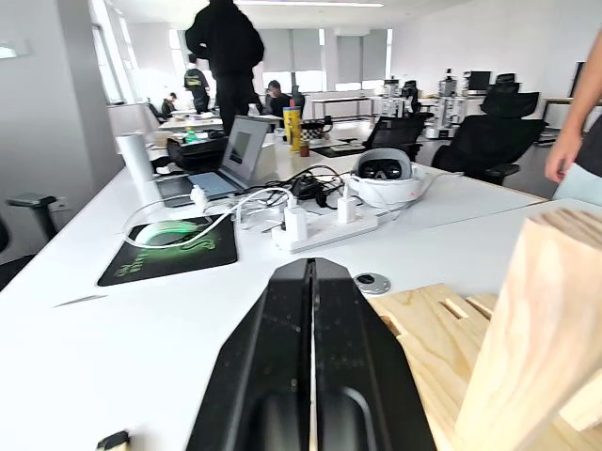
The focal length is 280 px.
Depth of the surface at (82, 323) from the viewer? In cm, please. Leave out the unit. 39.5
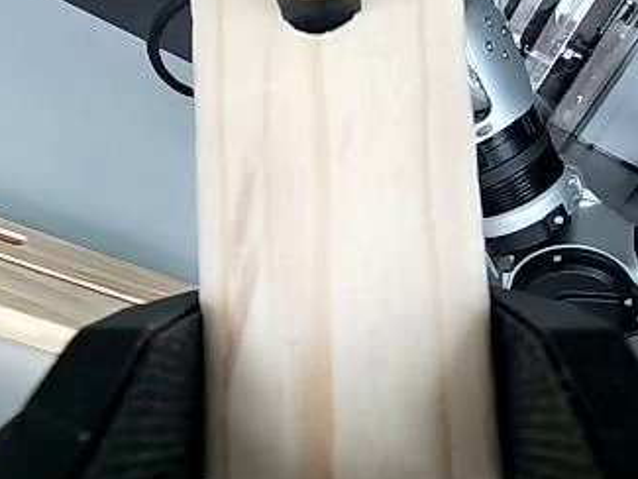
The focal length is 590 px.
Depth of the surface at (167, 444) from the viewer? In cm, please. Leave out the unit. 7.3
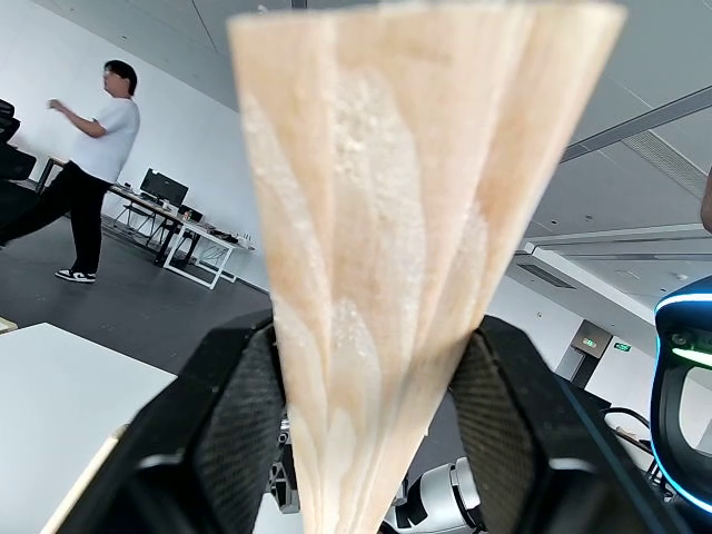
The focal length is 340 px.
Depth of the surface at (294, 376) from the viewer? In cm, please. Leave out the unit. 7.6
